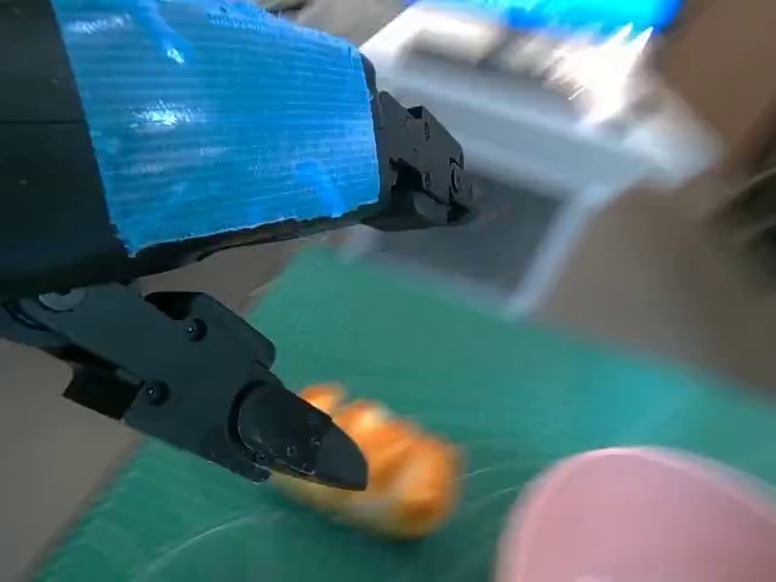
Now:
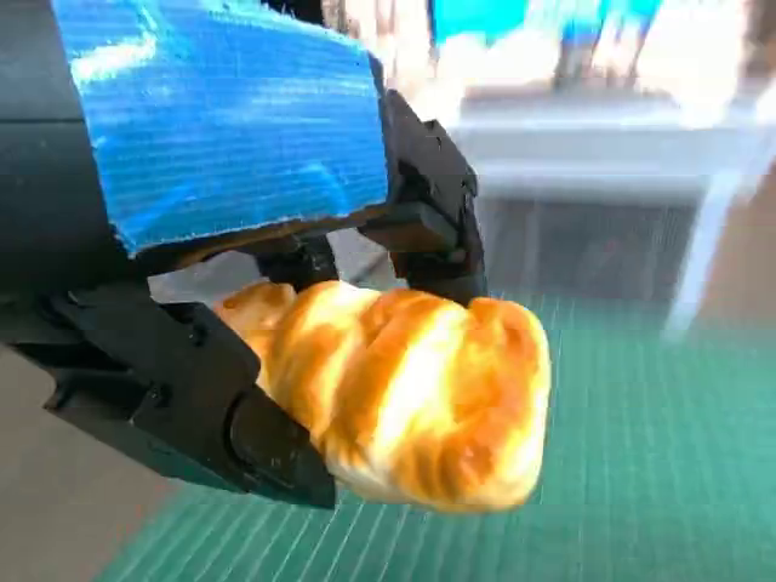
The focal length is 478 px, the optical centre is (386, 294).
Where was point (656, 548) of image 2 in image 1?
[505, 445]
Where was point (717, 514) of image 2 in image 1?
[541, 430]
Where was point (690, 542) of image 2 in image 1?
[523, 443]
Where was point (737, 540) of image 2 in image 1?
[547, 443]
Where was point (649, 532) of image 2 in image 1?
[503, 436]
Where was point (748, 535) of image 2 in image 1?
[553, 441]
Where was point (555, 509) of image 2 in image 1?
[455, 419]
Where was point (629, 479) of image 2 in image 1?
[500, 405]
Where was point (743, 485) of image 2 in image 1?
[560, 415]
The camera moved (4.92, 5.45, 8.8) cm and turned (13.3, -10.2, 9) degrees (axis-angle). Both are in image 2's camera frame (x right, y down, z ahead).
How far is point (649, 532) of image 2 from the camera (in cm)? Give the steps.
Match in image 1: (503, 436)
Lens distortion: small
With the camera's turn undone = (503, 436) rotated by (-13.3, 10.2, -9) degrees = (651, 552)
Disparity in y = 552 - 532 = 20 px
Pixels from centre = 552 - 294 = 258 px
Depth = (focal length · move down - pixels from centre · move ahead) / disparity = (478 · 5.45 - 258 · 8.8) / 20 = (2605.1 - 2270.4) / 20 = 334.7 / 20 = 16.7 cm
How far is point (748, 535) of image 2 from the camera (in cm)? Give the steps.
Match in image 1: (553, 441)
Lens distortion: small
With the camera's turn undone = (553, 441) rotated by (-13.3, 10.2, -9) degrees = (717, 553)
Disparity in x = 717 - 748 = -31 px
Pixels from centre = 717 - 386 = 331 px
Depth = (focal length · move right - pixels from centre · move ahead) / disparity = (478 · 4.92 - 331 · 8.8) / (-31) = (2351.76 - 2912.8) / (-31) = -561.04 / (-31) = 18.1 cm
